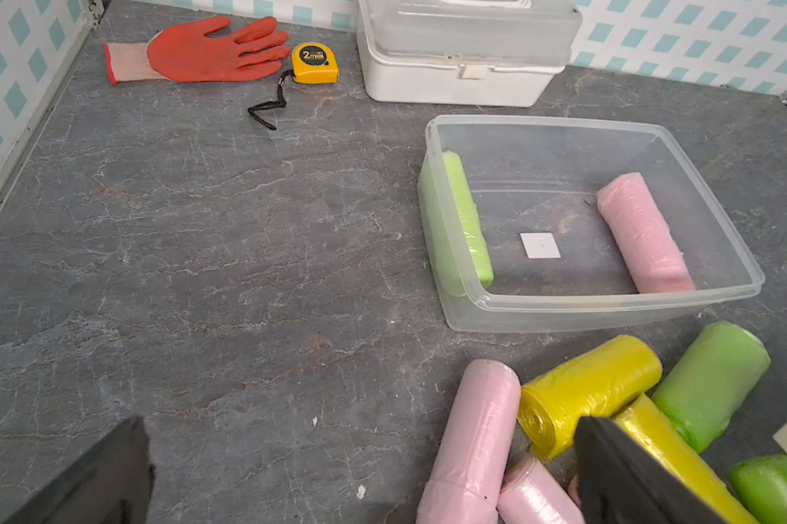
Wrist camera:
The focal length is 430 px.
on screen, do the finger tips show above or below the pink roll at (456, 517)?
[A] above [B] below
A
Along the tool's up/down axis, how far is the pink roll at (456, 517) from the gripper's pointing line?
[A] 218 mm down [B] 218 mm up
A
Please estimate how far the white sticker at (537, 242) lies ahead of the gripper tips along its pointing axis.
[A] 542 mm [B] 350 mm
B
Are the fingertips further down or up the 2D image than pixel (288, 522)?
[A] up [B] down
A
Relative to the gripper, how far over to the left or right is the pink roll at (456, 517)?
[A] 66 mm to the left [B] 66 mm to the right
B
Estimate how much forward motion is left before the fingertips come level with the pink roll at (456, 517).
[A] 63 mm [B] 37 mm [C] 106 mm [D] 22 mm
C
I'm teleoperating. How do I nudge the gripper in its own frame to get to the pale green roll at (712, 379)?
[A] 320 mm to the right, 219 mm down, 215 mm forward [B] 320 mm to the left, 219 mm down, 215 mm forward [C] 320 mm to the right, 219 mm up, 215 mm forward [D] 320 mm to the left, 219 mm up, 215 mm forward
A
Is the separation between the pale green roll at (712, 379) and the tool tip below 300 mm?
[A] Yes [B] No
B
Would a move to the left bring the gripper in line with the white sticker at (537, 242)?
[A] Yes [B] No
B
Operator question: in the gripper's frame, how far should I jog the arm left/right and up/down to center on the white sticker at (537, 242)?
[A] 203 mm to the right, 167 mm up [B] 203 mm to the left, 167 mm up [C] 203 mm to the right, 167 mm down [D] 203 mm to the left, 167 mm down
C
